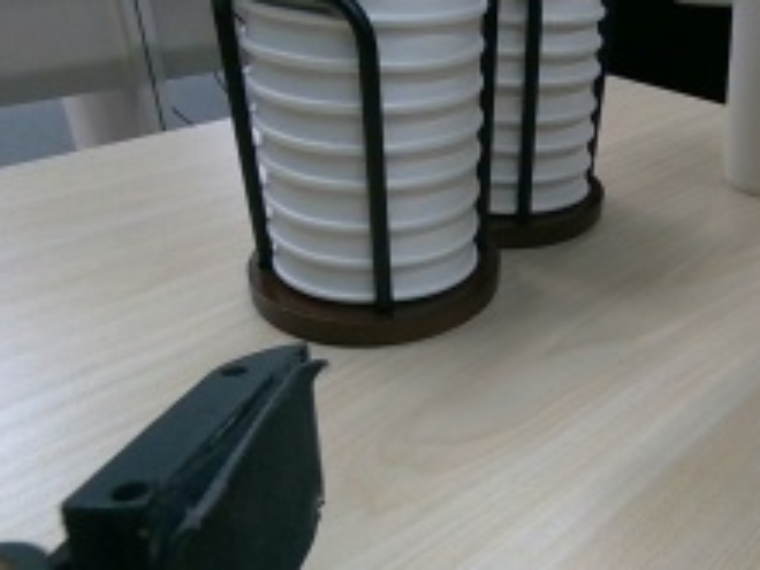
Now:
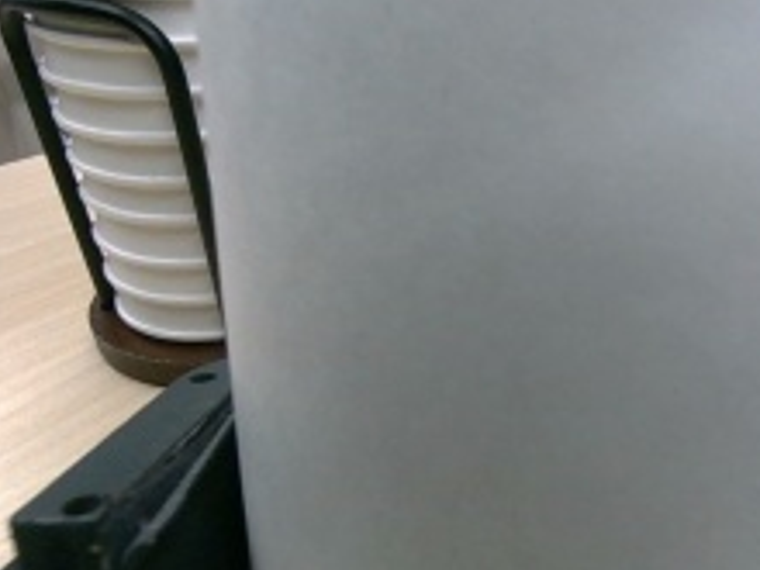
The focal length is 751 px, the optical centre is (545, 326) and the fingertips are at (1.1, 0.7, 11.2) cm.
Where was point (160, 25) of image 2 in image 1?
[361, 3]
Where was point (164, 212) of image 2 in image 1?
[337, 177]
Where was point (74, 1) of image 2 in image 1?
out of view
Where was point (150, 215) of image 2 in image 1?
[324, 180]
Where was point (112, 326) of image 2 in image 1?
[269, 282]
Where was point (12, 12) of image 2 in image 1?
out of view
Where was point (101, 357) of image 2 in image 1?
[256, 309]
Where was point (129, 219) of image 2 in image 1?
[304, 182]
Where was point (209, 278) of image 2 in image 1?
[370, 242]
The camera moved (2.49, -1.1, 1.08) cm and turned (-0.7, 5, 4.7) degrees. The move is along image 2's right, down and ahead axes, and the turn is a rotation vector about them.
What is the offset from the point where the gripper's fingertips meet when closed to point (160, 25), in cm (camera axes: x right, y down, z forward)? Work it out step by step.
In image 1: (361, 3)
Lens distortion: small
With the camera's turn undone = (361, 3) rotated by (0.7, -5, -4.7) degrees = (261, 2)
Shift in x = 261 − 160 = 101 px
Pixels from centre = 261 − 545 = -284 px
Depth = (focal length × move right − pixels from centre × move ahead) ÷ shift = (751 × 2.49 − (-284) × 1.08) ÷ 101 = (1869.99 − (-306.72)) ÷ 101 = 2176.71 ÷ 101 = 21.6 cm
Right of the camera ≈ -11.2 cm
Down from the camera ≈ -8.8 cm
Offset = (right, down, depth) − fingertips = (-11.2, -8.8, 21.6) − (1.1, 0.7, 11.2) = (-12.3, -9.5, 10.4) cm
Is that point where the fingertips would close? no
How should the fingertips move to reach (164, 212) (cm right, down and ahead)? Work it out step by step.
In image 1: (337, 177)
Lens distortion: small
With the camera's turn undone = (337, 177) rotated by (0.7, -5, -4.7) degrees = (252, 184)
Shift in x = 252 − 164 = 88 px
Pixels from centre = 252 − 545 = -293 px
Depth = (focal length × move right − pixels from centre × move ahead) ÷ shift = (751 × 2.49 − (-293) × 1.08) ÷ 88 = (1869.99 − (-316.44)) ÷ 88 = 2186.43 ÷ 88 = 24.8 cm
Right of the camera ≈ -12.7 cm
Down from the camera ≈ -3.8 cm
Offset = (right, down, depth) − fingertips = (-12.7, -3.8, 24.8) − (1.1, 0.7, 11.2) = (-13.8, -4.5, 13.6) cm
Is that point where the fingertips would close? no
